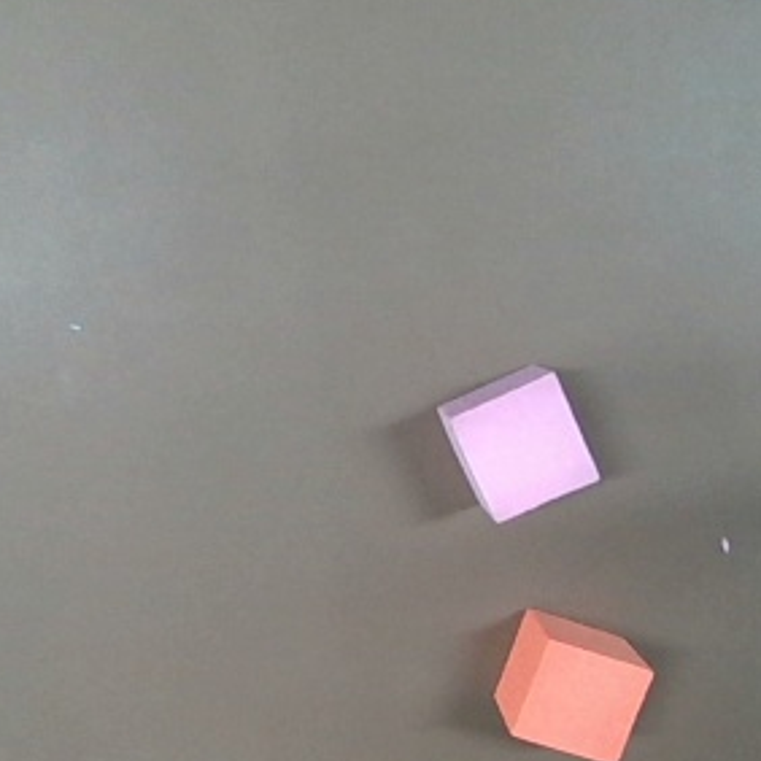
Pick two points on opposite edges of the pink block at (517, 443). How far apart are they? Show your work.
True size: about 6.4 cm
Opposite edges: (461, 467), (575, 419)
Apparent size = sqrt((575 - 461)^2 + (467 - 419)^2) = 124 px
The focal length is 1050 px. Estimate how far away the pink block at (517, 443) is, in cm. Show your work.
Distance from the camera = focal length * true size / apparent size = 1050 * 6.4 / 124 = 54.2 cm
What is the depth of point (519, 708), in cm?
58.1
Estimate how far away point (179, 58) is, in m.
0.577
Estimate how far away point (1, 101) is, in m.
0.585
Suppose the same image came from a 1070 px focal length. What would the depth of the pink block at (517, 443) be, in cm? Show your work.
Distance from the camera = focal length * true size / apparent size = 1070 * 6.4 / 124 = 55.2 cm
